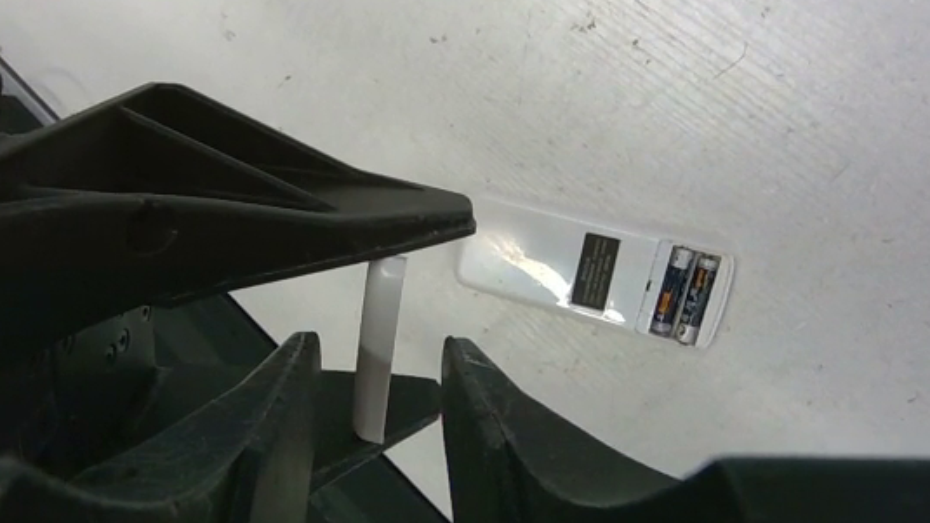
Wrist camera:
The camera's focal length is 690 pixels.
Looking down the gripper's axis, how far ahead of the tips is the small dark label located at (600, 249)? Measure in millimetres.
144 millimetres
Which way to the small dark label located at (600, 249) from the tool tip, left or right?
Right
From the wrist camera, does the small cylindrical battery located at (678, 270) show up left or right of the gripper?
Right
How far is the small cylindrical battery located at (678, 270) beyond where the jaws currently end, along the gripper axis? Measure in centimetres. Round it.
13 centimetres
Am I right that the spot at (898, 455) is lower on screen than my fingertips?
Yes
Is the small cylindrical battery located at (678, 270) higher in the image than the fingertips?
Yes
